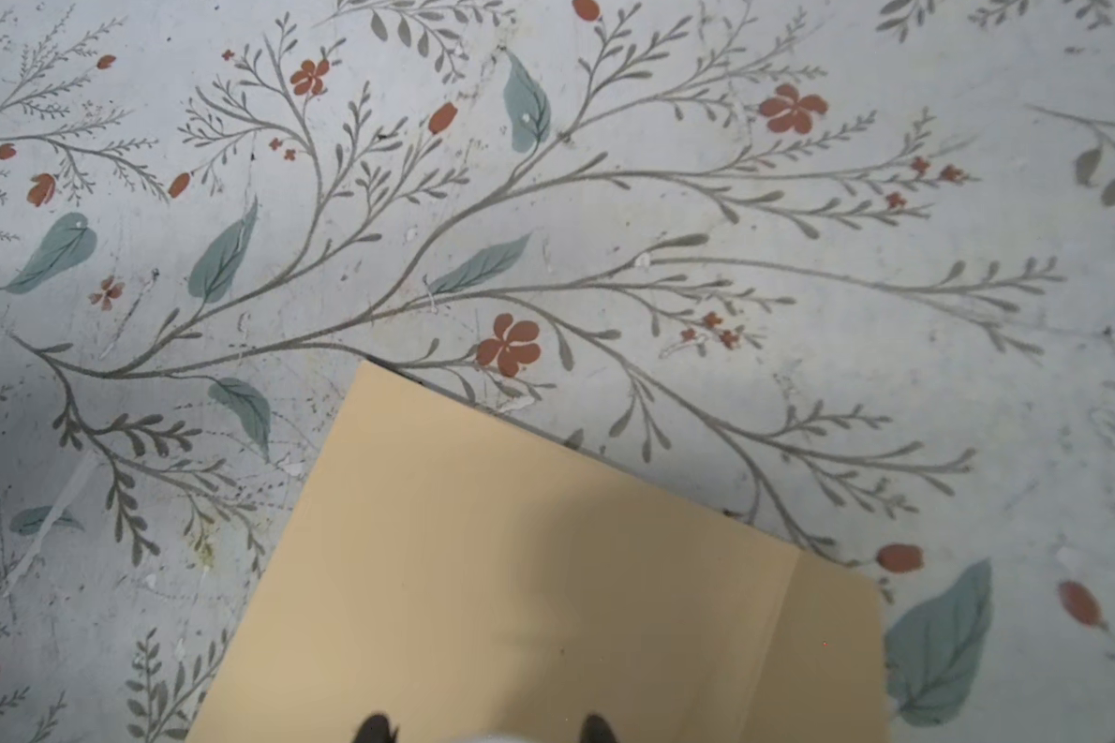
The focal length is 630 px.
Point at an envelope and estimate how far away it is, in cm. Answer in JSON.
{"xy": [493, 586], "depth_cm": 14.3}
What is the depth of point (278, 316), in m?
0.17
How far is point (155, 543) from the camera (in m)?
0.17
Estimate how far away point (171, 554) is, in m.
0.16
